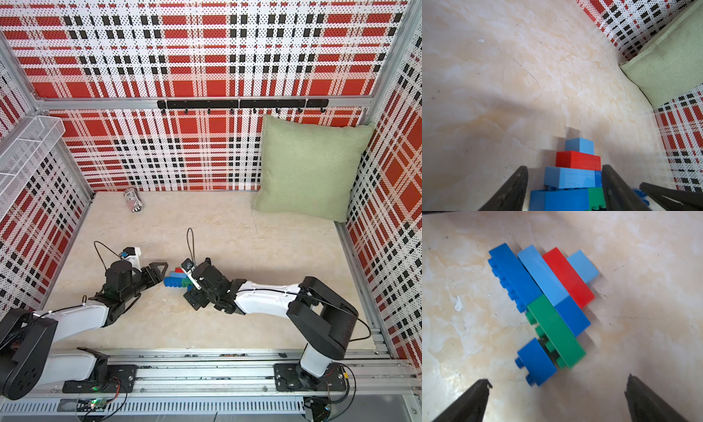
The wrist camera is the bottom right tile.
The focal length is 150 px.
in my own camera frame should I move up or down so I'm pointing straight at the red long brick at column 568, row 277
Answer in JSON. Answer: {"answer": "up"}
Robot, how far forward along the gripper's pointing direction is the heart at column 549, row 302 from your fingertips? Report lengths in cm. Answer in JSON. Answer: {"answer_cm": 6.6}
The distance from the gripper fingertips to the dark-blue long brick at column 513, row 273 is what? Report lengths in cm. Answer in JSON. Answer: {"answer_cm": 10.2}
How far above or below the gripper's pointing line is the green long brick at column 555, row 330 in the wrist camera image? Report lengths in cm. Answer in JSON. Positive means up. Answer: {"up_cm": 0.8}
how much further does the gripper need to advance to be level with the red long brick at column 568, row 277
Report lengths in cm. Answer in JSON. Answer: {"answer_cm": 8.3}
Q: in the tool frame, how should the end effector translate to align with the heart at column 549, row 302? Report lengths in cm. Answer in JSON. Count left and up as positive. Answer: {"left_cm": 0.7, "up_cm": 2.6}
